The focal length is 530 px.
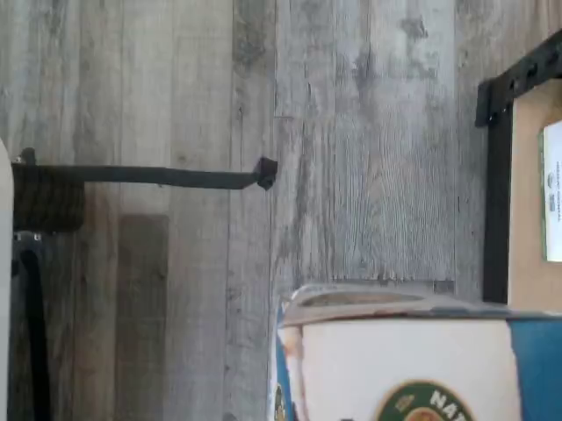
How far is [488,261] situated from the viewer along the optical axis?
561 mm

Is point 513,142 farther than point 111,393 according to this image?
No

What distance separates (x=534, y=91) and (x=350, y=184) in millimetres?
200

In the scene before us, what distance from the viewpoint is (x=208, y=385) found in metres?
0.578

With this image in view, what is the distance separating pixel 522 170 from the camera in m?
0.505

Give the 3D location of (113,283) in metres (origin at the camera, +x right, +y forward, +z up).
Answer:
(-0.193, 0.586, -0.070)

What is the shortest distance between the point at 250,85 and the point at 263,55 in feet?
0.120

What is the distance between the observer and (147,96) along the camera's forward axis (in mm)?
596

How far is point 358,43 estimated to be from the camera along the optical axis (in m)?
0.593

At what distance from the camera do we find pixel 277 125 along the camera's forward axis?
1.936 feet

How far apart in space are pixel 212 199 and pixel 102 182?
125 mm

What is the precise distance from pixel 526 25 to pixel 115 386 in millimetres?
602

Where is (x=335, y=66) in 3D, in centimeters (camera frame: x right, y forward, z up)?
(5.3, 59.2, 17.2)

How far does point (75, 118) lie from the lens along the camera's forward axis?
0.596 metres

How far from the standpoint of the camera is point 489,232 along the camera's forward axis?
0.561 m

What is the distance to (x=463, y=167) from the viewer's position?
0.585 metres

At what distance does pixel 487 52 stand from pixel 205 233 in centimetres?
37.2

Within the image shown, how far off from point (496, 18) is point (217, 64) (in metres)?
0.315

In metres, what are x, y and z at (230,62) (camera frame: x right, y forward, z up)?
(-0.065, 0.595, 0.177)

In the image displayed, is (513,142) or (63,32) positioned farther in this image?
(63,32)
